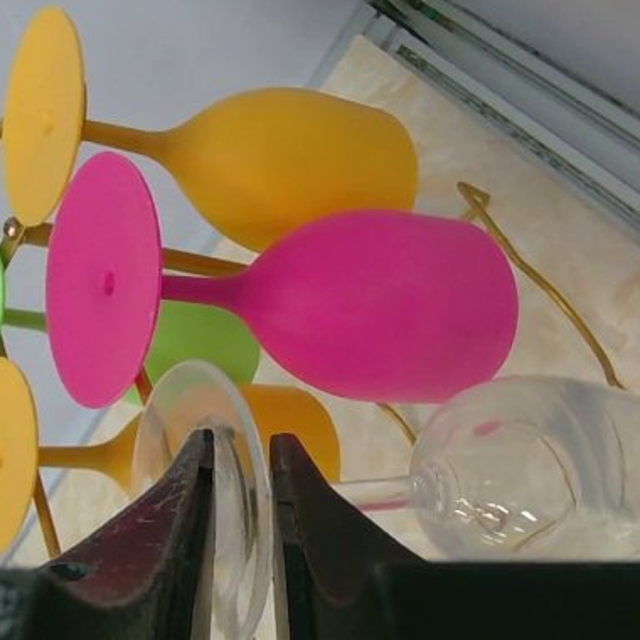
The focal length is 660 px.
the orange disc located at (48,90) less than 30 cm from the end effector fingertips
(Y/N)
Y
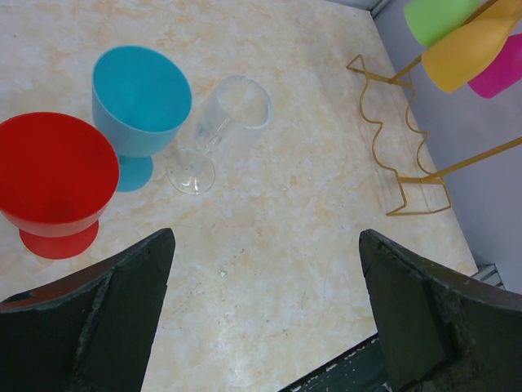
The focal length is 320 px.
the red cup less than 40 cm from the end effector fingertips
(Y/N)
Y
